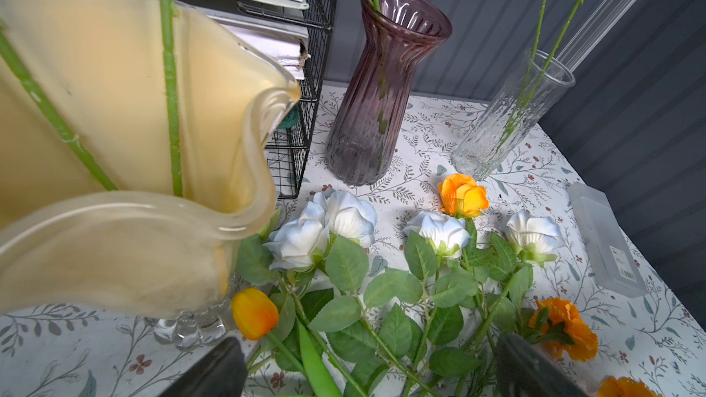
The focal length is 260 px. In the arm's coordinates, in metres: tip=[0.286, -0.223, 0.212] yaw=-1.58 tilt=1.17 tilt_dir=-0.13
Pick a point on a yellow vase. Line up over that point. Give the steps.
Yellow vase: pixel (136, 249)
Going straight down, the gripper lands at: (310, 394)
Gap right in the image ≈ -0.080 m
Gap up in the image ≈ 0.020 m
Image right, in the arm's axes = (cos(yaw), sin(yaw)) = (cos(-1.58), sin(-1.58)) = (-0.009, -1.000)
Image up, in the arm's axes = (-sin(yaw), cos(yaw)) = (1.000, -0.009)
Move = gap right × image right + gap up × image up = -0.080 × (-0.009, -1.000) + 0.020 × (1.000, -0.009) = (0.021, 0.080) m
Target = tip + move = (0.286, -0.223) + (0.021, 0.080) = (0.307, -0.143) m
Length of the move = √(0.021² + 0.080²) = 0.083 m
Lined up already (within 0.02 m)? 0.083 ≥ 0.02, so no
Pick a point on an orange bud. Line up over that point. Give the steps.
Orange bud: pixel (254, 310)
Going straight down, the gripper lands at: (310, 394)
Gap right in the image ≈ -0.060 m
Gap up in the image ≈ 0.055 m
Image right, in the arm's axes = (cos(yaw), sin(yaw)) = (cos(-1.58), sin(-1.58)) = (-0.009, -1.000)
Image up, in the arm's axes = (-sin(yaw), cos(yaw)) = (1.000, -0.009)
Move = gap right × image right + gap up × image up = -0.060 × (-0.009, -1.000) + 0.055 × (1.000, -0.009) = (0.056, 0.060) m
Target = tip + move = (0.286, -0.223) + (0.056, 0.060) = (0.342, -0.163) m
Length of the move = √(0.056² + 0.060²) = 0.082 m
Lined up already (within 0.02 m)? 0.082 ≥ 0.02, so no
